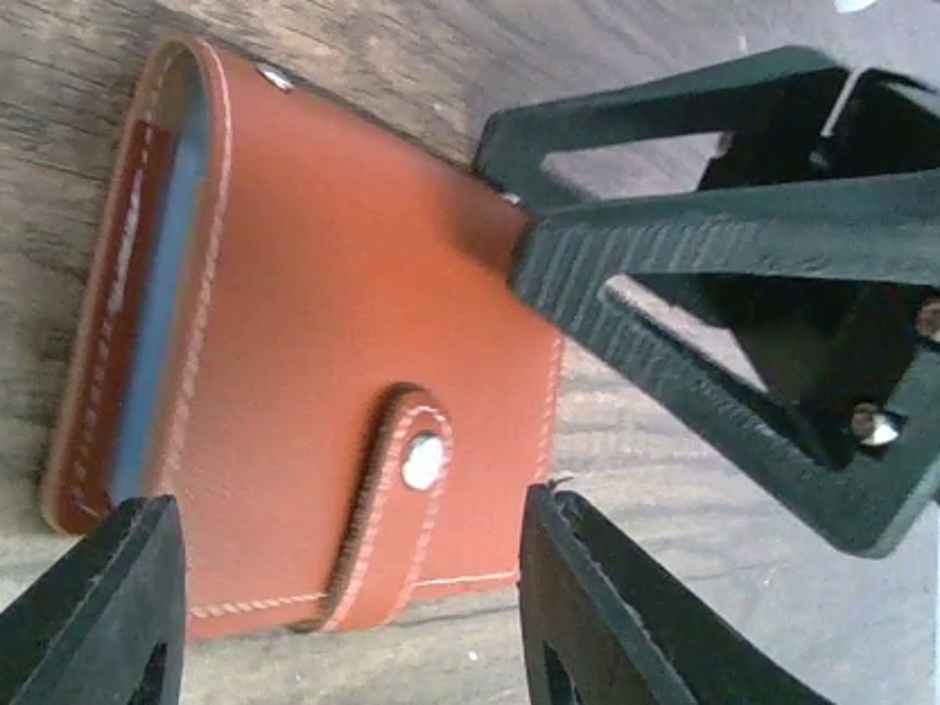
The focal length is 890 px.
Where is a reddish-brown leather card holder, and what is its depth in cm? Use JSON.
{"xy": [355, 407], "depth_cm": 13.1}
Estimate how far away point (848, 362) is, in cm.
14.9
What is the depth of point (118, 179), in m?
0.123
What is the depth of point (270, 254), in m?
0.120
